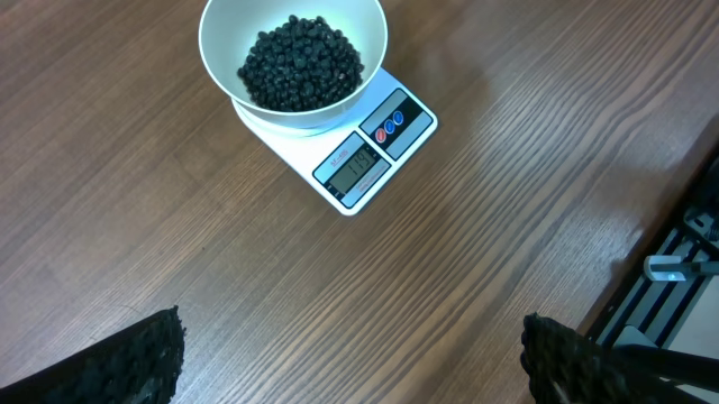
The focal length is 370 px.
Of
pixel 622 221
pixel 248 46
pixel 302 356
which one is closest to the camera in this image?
pixel 302 356

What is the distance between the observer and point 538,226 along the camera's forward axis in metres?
0.397

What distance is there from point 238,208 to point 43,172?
212mm

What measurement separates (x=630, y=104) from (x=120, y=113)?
59.6cm

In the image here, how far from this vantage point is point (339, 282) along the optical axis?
37.2cm

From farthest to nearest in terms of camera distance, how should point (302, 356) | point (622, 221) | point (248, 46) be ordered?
point (622, 221)
point (248, 46)
point (302, 356)

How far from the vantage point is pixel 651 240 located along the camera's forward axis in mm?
400

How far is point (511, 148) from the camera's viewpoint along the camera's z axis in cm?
41.6

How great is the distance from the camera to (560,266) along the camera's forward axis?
1.273ft

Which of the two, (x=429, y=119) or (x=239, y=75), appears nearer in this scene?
(x=239, y=75)

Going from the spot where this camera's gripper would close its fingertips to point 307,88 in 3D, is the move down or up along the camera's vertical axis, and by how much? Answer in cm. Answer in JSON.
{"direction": "up", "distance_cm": 14.6}

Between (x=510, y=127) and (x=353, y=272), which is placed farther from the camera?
(x=510, y=127)

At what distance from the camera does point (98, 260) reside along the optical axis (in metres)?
0.365

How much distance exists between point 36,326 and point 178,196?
17.7 cm

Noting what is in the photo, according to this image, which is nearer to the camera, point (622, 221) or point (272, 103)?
point (272, 103)

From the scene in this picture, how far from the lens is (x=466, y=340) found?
1.200 ft

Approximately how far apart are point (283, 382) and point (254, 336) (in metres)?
0.052

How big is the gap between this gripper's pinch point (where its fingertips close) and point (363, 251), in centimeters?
28.6

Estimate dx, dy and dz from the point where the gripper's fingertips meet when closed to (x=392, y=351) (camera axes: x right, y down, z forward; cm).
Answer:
(3.2, 11.3, 26.4)

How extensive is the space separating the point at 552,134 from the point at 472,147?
0.323ft

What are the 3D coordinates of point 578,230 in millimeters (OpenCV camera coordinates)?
(238, 30, 398)

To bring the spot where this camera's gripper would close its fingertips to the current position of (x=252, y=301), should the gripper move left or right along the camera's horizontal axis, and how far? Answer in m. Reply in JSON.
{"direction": "left", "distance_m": 0.108}

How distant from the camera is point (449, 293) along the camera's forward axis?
37.5 centimetres

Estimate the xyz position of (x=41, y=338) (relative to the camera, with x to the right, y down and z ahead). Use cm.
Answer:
(-30.7, 13.0, 34.7)

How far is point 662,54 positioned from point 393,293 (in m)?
0.454

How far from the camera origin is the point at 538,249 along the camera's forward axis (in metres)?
0.391

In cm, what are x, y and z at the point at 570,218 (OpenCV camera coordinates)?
(23.1, 1.7, 40.1)
